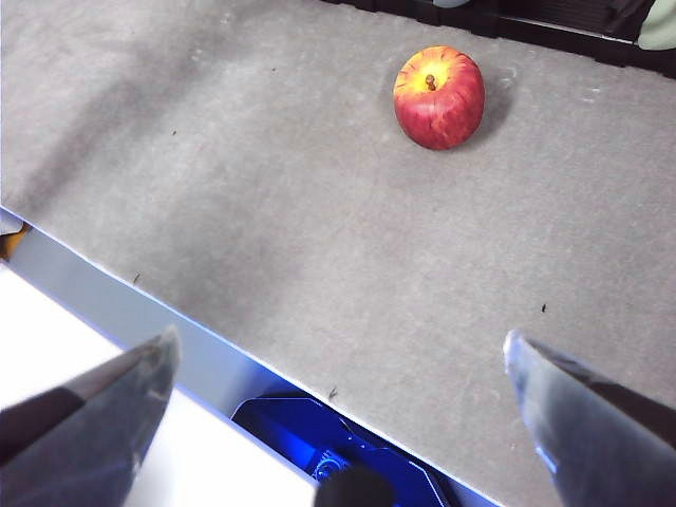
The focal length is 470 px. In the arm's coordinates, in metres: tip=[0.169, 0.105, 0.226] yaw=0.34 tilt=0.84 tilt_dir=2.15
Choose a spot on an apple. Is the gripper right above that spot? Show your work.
Apple: at (438, 97)
Where the gripper would land: (422, 423)
Error right in the picture ≈ 0.031 m
Error up in the picture ≈ 0.217 m
Picture right, in the arm's axes = (cos(yaw), sin(yaw)) = (cos(0.34), sin(0.34)) = (0.943, 0.333)
Picture up, in the arm's axes = (-sin(yaw), cos(yaw)) = (-0.333, 0.943)
Move = error right × picture right + error up × picture up = 0.031 × (0.943, 0.333) + 0.217 × (-0.333, 0.943) = (-0.043, 0.215) m
Goal = tip + move = (0.169, 0.105) + (-0.043, 0.215) = (0.126, 0.320) m
Length of the move = √((-0.043)² + 0.215²) = 0.219 m
Lined up (within 0.02 m)? 0.219 ≥ 0.02, so no
